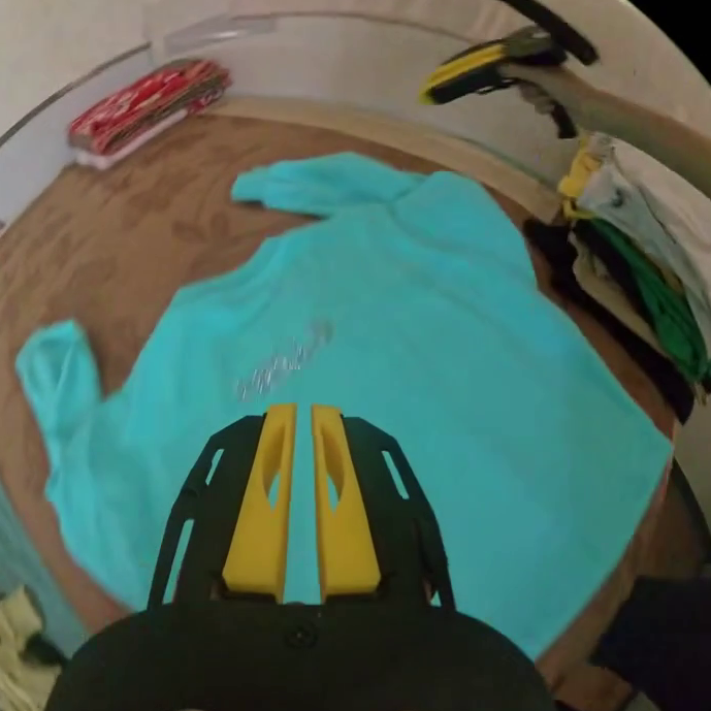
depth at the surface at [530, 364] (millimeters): 317
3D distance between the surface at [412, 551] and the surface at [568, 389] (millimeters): 345
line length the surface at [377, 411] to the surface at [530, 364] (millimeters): 197
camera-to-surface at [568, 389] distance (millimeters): 306
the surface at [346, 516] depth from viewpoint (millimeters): 71
